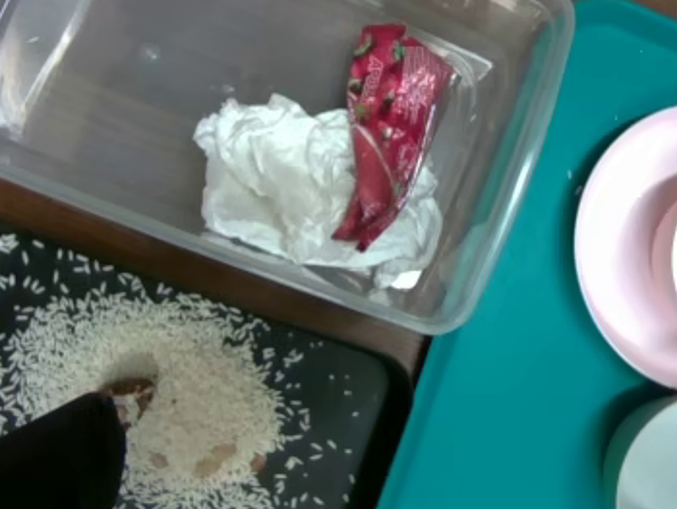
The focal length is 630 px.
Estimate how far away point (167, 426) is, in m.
0.363
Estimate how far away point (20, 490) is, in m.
0.072
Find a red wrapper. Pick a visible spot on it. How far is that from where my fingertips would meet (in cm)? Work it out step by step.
Where the fingertips would meet: at (419, 429), depth: about 9.5 cm
Red wrapper: at (399, 72), depth: about 35.9 cm
Forward = object depth - fingertip depth = 35.9 - 9.5 = 26.4 cm
Right of the fingertips: about -1.4 cm
Down from the fingertips: about -11.0 cm
Straight-line distance = sqrt(forward^2 + right^2 + down^2) = sqrt(26.4^2 + (-1.4)^2 + (-11.0)^2) = 28.6 cm
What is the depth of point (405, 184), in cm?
34.6
